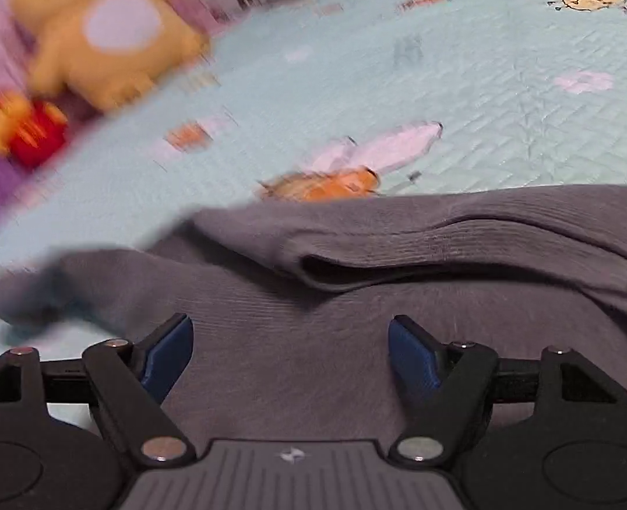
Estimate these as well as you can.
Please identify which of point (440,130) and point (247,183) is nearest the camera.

point (440,130)

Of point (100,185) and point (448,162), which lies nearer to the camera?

point (448,162)

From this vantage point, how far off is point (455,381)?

82 millimeters

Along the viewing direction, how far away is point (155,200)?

447 millimeters

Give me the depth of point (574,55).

321 millimeters

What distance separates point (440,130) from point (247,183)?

175 millimeters

